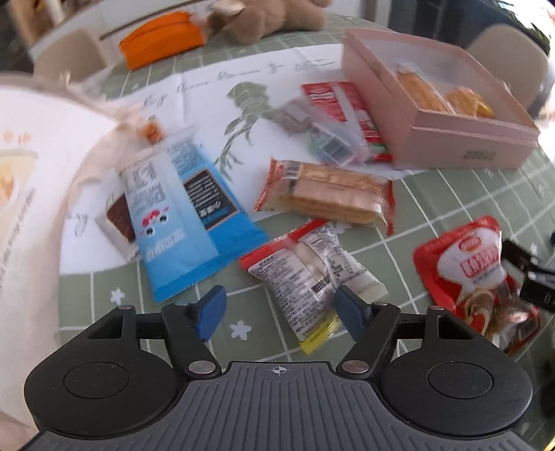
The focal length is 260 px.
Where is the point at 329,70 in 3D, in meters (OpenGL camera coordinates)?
(0.072, 0.221, -0.309)

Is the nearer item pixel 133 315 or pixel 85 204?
pixel 133 315

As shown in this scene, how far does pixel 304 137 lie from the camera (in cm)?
24.3

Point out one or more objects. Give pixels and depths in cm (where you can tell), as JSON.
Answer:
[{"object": "blue packet", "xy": [184, 222], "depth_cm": 18.6}, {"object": "cracker pack", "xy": [330, 194], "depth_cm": 18.4}, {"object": "white bag", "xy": [31, 194]}]

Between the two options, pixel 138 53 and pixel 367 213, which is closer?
pixel 367 213

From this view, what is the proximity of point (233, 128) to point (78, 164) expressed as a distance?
179mm

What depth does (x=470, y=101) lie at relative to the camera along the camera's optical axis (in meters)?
0.212

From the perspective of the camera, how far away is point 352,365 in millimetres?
61

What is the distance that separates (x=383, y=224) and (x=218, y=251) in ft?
0.411

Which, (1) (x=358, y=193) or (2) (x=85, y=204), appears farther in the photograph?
(2) (x=85, y=204)

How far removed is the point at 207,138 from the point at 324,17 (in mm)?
376

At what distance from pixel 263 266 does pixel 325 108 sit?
0.600 ft

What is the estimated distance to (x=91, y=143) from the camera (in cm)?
22.8

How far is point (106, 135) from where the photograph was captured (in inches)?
9.62

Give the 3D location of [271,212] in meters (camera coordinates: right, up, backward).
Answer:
(-0.005, 0.013, -0.204)

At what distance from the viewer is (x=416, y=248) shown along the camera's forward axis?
182mm

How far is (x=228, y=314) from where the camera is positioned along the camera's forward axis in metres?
0.169

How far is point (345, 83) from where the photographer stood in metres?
0.281
